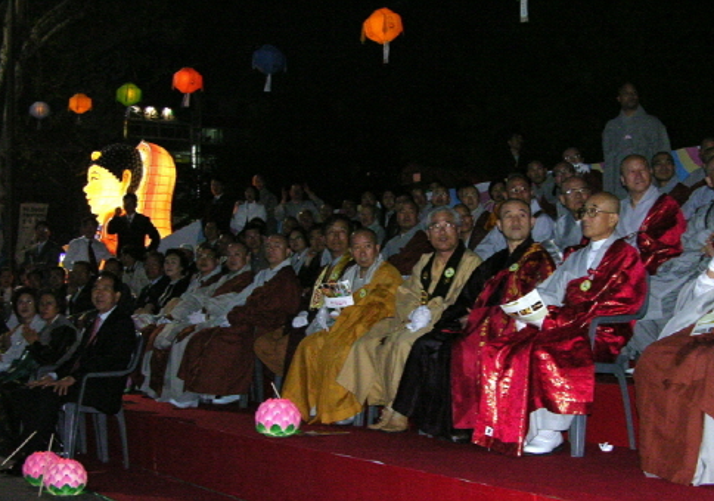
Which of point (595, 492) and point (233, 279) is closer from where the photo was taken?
point (595, 492)

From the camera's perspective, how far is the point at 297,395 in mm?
6647

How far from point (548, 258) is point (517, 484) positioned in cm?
193

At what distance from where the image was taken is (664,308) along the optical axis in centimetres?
548

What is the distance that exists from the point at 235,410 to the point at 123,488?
1.28 m

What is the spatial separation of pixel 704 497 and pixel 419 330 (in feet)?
8.18

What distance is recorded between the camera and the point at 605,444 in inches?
190

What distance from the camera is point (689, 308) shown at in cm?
456

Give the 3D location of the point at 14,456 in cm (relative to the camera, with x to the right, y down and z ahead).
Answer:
(-248, 149, 698)

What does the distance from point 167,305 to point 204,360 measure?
197 centimetres

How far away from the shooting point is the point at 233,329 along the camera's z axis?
25.0 ft

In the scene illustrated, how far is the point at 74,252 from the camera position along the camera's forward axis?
43.1ft

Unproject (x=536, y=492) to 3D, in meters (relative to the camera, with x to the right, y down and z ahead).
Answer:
(0.70, 0.95, 3.78)

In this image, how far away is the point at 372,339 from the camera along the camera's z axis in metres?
6.18

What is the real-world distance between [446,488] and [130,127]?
5065cm

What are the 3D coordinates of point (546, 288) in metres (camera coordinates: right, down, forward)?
(1.05, 0.21, 5.40)

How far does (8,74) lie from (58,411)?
8628 mm

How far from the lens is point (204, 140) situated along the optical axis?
194ft

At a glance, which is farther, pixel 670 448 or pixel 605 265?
pixel 605 265

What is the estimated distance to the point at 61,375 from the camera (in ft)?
24.6

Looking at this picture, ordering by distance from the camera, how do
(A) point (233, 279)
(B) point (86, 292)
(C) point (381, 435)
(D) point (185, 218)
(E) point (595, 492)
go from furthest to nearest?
(D) point (185, 218) > (B) point (86, 292) > (A) point (233, 279) > (C) point (381, 435) > (E) point (595, 492)

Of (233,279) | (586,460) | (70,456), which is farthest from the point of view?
(233,279)

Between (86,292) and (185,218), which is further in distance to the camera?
(185,218)
